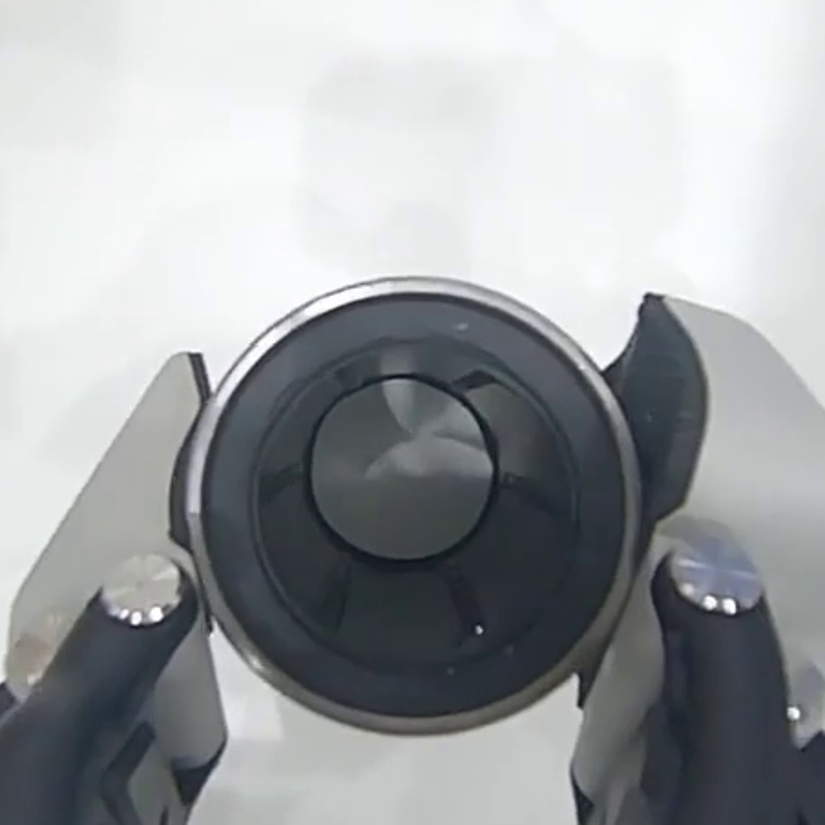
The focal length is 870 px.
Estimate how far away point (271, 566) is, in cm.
9.6
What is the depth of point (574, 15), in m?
0.174
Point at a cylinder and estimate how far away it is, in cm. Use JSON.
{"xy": [411, 486], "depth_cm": 10.3}
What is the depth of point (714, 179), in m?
0.172
